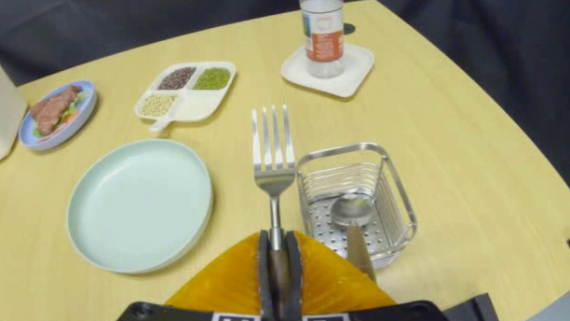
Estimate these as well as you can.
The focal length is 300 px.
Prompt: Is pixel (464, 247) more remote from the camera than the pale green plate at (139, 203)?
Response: No

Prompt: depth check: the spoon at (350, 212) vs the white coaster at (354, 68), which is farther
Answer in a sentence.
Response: Of the spoon at (350, 212) and the white coaster at (354, 68), the camera is farther from the white coaster.

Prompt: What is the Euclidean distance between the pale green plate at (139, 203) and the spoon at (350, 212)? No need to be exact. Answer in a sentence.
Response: Measured point to point, the pale green plate at (139, 203) and the spoon at (350, 212) are 25 cm apart.

